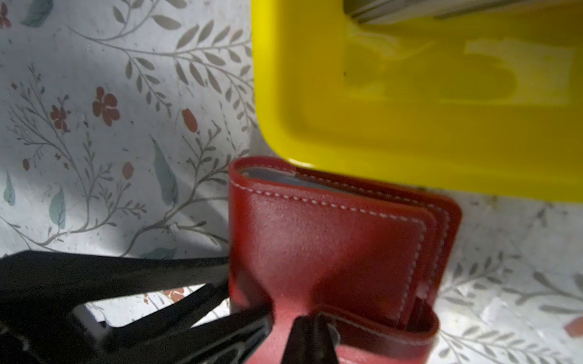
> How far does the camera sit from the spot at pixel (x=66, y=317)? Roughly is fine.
About 9 cm from the camera.
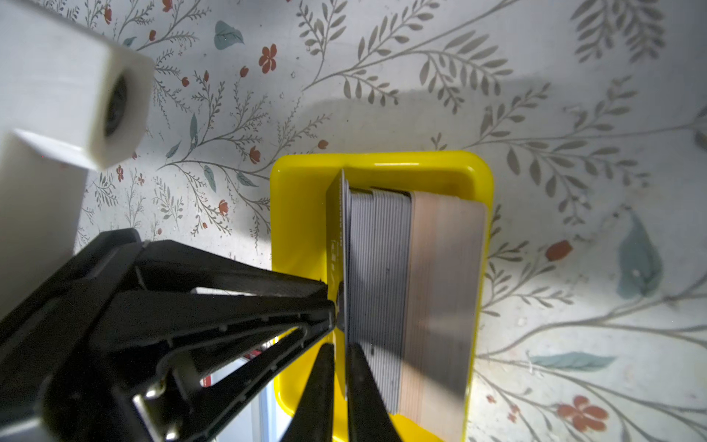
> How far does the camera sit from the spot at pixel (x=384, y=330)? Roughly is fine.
About 9 cm from the camera.
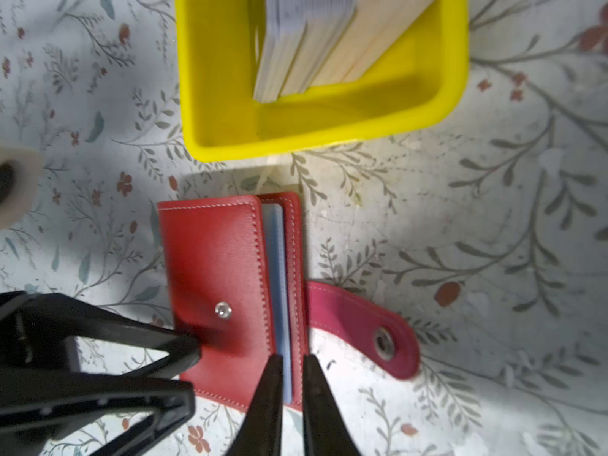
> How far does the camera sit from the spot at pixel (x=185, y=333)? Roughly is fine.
About 13 cm from the camera.
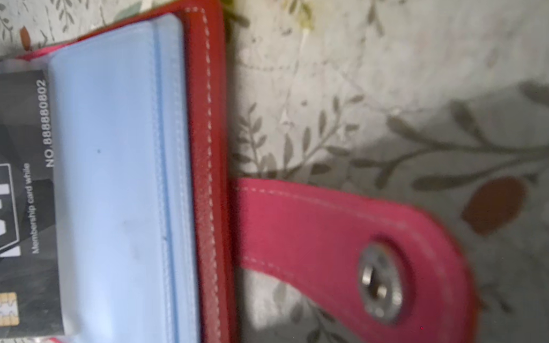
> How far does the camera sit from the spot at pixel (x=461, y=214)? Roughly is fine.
About 7 cm from the camera.
